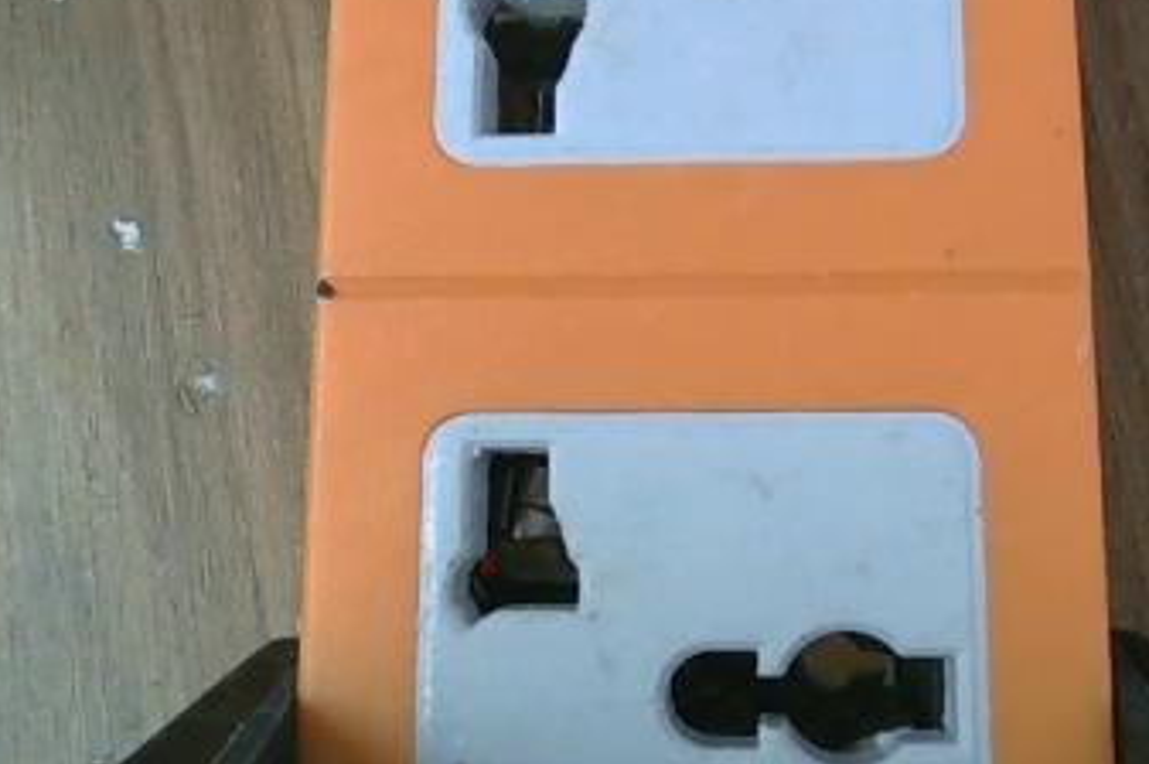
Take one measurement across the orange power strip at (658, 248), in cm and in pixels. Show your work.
Actual span: about 4.8 cm
Opposite edges: (322, 248), (1089, 248)
Span in pixels = 1089 - 322 = 767 px
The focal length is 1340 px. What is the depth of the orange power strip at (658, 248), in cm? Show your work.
Depth = focal length * actual span / span in pixels = 1340 * 4.8 / 767 = 8.4 cm
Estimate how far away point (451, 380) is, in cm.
8.3
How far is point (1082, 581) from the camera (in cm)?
7.9
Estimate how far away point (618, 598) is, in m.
0.080
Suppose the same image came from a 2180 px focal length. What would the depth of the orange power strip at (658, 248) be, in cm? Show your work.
Depth = focal length * actual span / span in pixels = 2180 * 4.8 / 767 = 13.6 cm
